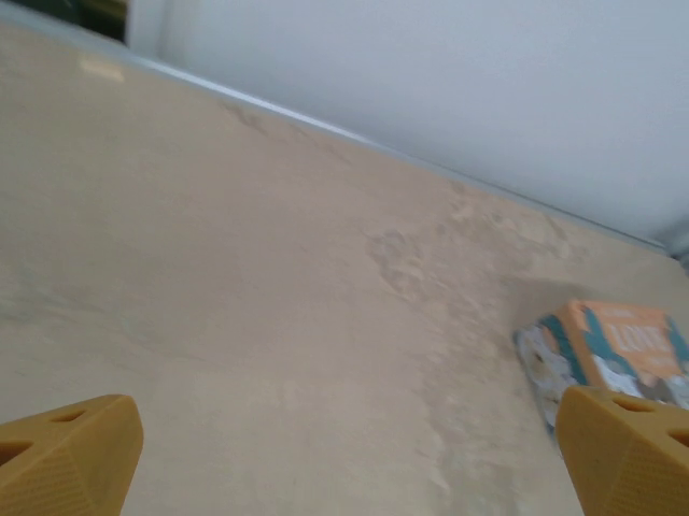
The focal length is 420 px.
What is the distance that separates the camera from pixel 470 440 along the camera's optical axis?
1.112 feet

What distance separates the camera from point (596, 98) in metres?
0.561

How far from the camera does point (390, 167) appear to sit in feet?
1.624

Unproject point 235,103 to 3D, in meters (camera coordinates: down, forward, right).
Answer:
(-0.157, 0.432, -0.108)

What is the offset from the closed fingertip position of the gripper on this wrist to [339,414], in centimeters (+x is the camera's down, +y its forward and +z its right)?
(8.0, 20.7, -0.1)

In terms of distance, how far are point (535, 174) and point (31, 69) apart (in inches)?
26.12

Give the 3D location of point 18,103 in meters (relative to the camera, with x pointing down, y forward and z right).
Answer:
(-0.116, 0.318, -0.246)

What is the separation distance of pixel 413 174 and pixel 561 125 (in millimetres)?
260

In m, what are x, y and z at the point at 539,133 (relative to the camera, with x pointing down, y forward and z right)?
(-0.177, 0.608, 0.291)

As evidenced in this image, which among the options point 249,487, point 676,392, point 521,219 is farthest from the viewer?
point 521,219

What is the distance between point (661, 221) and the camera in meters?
0.804

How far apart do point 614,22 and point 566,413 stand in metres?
0.556

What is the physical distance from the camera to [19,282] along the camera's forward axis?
0.829ft

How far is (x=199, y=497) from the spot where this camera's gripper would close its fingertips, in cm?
19.3

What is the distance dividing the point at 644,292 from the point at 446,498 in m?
0.506

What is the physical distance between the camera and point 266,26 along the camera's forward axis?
0.470 meters

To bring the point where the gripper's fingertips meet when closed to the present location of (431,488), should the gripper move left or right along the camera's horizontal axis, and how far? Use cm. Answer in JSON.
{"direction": "right", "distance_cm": 6.5}

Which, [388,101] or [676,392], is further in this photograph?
[388,101]

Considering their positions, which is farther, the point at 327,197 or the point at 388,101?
the point at 388,101

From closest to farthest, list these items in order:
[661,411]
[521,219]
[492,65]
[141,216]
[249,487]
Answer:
[661,411] → [249,487] → [141,216] → [492,65] → [521,219]

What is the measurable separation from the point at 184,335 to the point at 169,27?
1.221 ft

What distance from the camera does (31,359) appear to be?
23.5cm

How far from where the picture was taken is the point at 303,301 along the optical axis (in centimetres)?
33.9

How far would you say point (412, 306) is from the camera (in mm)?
390

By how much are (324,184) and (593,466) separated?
1.210 feet

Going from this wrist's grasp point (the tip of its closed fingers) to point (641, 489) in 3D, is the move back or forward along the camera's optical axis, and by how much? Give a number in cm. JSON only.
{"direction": "back", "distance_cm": 2.5}

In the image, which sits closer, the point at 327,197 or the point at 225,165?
the point at 225,165
